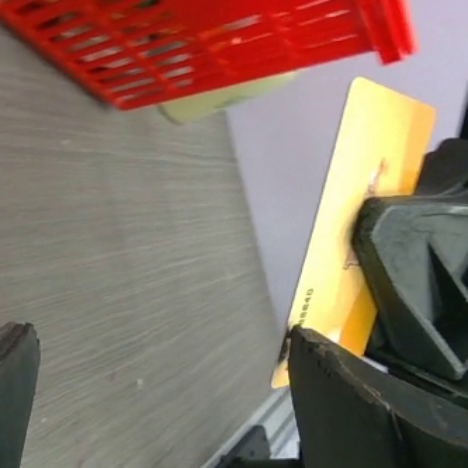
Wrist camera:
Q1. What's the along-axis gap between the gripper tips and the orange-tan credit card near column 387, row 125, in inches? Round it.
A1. 2 in

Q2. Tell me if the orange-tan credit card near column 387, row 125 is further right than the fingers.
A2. yes

